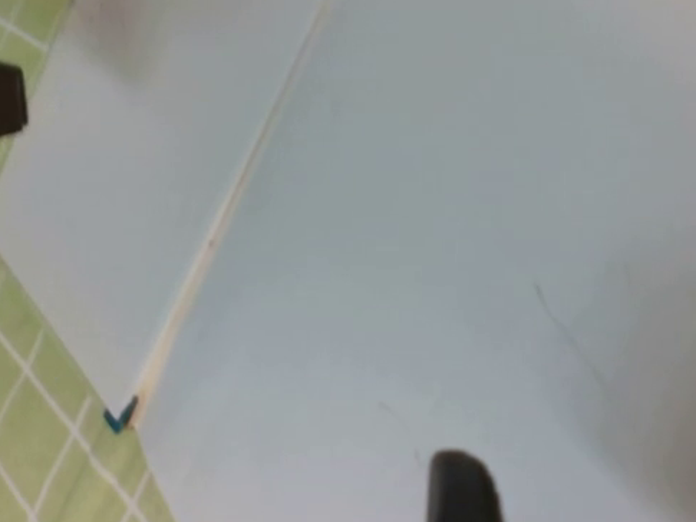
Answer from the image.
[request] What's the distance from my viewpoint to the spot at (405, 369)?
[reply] 21.0cm
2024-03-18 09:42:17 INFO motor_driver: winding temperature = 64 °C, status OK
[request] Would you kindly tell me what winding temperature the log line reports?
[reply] The log line reports a winding temperature of 64 °C.
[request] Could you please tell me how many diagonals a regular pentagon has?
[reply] A regular pentagon has five diagonals.
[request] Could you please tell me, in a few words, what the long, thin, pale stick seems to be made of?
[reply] Wood, it seems
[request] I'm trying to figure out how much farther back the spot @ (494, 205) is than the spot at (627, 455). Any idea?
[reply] 3.4cm
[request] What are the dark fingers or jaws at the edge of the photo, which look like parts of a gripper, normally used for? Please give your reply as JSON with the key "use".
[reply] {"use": "grasping and holding objects"}
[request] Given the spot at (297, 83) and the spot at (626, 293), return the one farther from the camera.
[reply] the spot at (297, 83)
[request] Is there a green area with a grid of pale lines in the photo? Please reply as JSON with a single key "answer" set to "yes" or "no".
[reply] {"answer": "yes"}
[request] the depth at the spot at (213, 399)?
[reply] 25.7cm
